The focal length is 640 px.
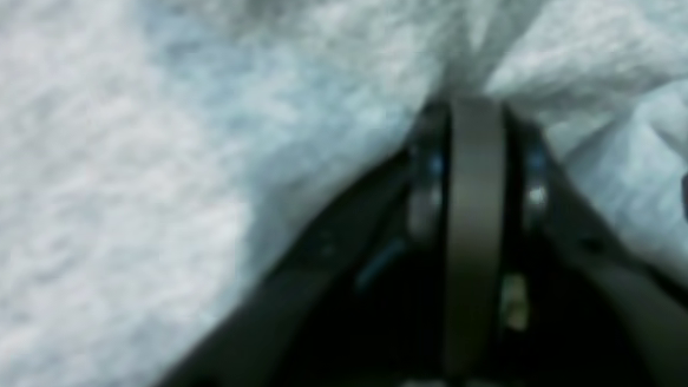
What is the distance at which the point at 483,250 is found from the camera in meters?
0.093

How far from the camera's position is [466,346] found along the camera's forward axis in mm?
97

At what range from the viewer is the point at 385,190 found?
0.099 meters

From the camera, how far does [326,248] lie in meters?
0.088
